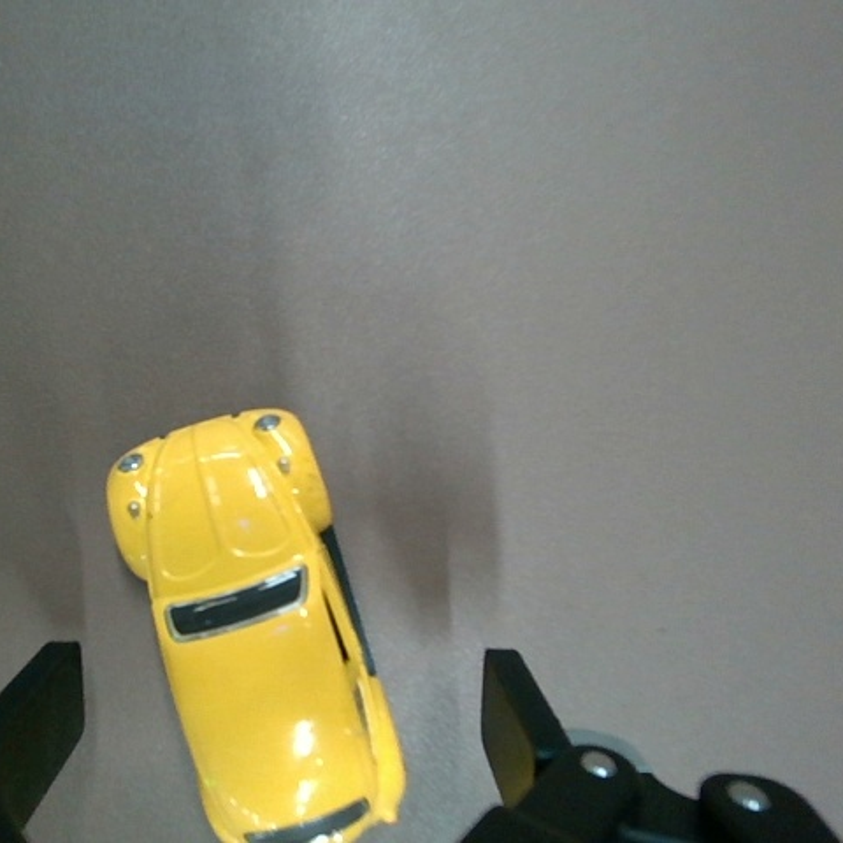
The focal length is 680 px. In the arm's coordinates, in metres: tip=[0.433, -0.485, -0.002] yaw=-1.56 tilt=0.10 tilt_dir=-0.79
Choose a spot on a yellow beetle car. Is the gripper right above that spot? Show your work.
Yellow beetle car: at (253, 622)
Going straight down, the gripper lands at: (284, 686)
Gap right in the picture ≈ -0.006 m
Gap up in the picture ≈ 0.024 m
Picture right, in the arm's axes = (cos(yaw), sin(yaw)) = (cos(-1.56), sin(-1.56)) = (0.011, -1.000)
Picture up, in the arm's axes = (-sin(yaw), cos(yaw)) = (1.000, 0.011)
Move = gap right · picture right + gap up · picture up = -0.006 · (0.011, -1.000) + 0.024 · (1.000, 0.011) = (0.024, 0.006) m
Target = tip + move = (0.433, -0.485) + (0.024, 0.006) = (0.457, -0.479) m
Distance to move = √(0.024² + 0.006²) = 0.025 m
Lined up (within 0.02 m)? 0.025 ≥ 0.02, so no
